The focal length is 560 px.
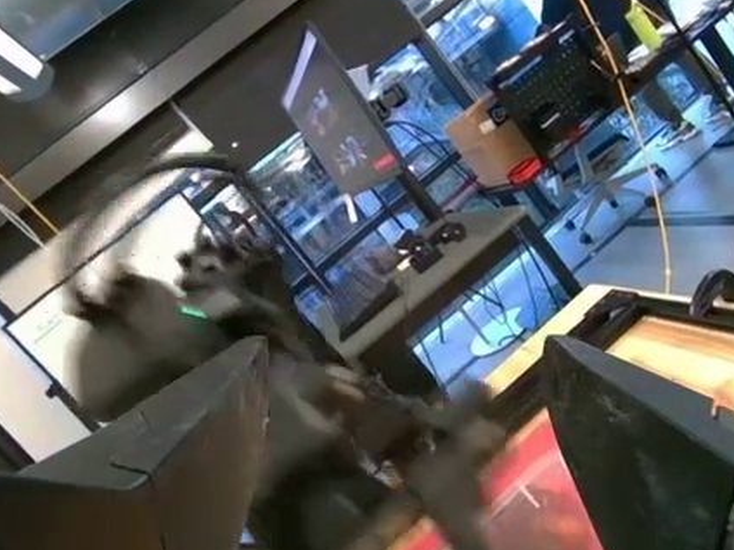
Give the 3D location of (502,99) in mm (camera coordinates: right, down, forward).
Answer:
(589, -764, 2417)

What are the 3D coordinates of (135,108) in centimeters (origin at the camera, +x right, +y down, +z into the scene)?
(-136.7, -98.7, 326.6)

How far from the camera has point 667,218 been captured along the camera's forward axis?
301.1 cm

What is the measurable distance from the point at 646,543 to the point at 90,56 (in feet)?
12.289

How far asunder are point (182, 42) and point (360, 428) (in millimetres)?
3533

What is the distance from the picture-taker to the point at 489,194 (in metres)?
2.767

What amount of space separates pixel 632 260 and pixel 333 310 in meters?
2.135

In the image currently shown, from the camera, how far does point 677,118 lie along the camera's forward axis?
3.490 metres

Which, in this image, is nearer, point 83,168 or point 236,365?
point 236,365

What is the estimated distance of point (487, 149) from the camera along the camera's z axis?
8.197ft

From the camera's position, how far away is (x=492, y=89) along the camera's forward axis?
2.411 m

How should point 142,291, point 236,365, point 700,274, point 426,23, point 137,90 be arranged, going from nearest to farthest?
point 236,365
point 142,291
point 700,274
point 137,90
point 426,23

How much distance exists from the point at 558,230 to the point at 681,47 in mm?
1348

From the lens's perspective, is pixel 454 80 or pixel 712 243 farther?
pixel 454 80

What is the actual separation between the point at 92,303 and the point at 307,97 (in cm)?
107.0

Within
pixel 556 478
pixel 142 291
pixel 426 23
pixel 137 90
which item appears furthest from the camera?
pixel 426 23

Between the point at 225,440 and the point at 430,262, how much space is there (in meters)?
1.120

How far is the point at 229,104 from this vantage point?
11.126 feet

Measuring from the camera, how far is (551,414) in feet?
0.336

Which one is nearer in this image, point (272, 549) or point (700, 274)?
point (272, 549)

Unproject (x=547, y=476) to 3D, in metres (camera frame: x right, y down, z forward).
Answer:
(0.132, 0.147, 0.411)

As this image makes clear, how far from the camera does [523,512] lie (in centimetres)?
41.0

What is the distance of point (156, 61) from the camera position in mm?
3258
